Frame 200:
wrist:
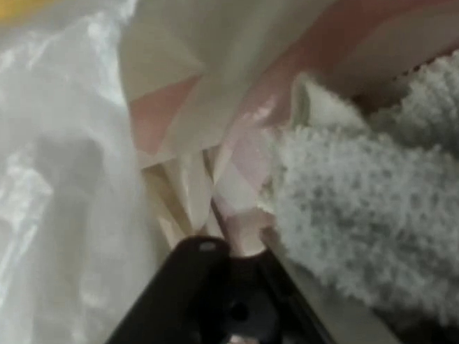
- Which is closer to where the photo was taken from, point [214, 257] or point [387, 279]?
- point [387, 279]
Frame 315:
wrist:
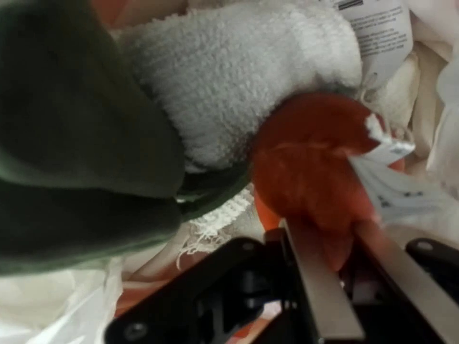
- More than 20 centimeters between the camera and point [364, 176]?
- nope
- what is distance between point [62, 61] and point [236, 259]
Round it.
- 8 centimeters
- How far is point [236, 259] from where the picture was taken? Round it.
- 11 centimeters
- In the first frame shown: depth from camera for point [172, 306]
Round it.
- 10 centimeters
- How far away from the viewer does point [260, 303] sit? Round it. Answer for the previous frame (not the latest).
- 12 centimeters
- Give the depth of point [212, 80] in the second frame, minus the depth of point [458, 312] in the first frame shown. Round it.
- 4 centimeters
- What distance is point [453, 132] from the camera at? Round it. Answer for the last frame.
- 20 centimeters
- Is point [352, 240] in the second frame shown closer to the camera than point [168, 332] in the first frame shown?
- nope
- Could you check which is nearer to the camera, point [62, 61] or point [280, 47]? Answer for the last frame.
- point [62, 61]
